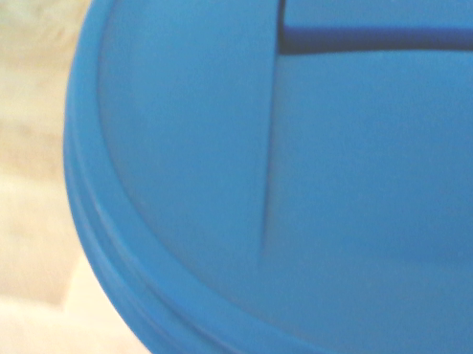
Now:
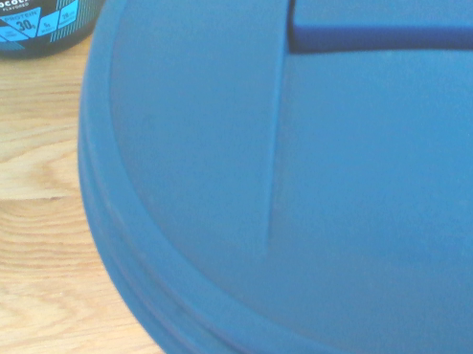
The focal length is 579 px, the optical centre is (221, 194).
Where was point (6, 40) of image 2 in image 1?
out of view
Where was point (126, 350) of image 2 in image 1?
[14, 98]
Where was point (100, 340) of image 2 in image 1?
[1, 89]
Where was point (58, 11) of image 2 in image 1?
out of view
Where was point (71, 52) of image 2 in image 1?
out of view
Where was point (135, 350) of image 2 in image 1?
[19, 99]
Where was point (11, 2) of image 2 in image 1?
out of view
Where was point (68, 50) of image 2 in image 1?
out of view
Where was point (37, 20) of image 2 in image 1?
out of view
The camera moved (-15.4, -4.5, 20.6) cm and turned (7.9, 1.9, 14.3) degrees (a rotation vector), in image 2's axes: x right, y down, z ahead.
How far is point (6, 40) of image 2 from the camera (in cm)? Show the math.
Same point in image 1: out of view, so can't triangulate
Estimated depth ≈ 35.3 cm
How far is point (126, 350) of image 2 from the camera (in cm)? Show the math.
Same point in image 1: (14, 98)
Lens distortion: small
Without the rotation = (14, 98) rotated by (-7.9, -1.9, -14.3) degrees = (-14, 234)
Shift in x = -14 − 126 = -140 px
Pixels from centre = -14 − 221 = -235 px
Depth = (focal length × move right − pixels from centre × move ahead) / shift = (579 × (-15.4) − (-235) × 20.6) / (-140) = (-8916.6 − (-4841)) / (-140) = -4075.6 / (-140) = 29.1 cm
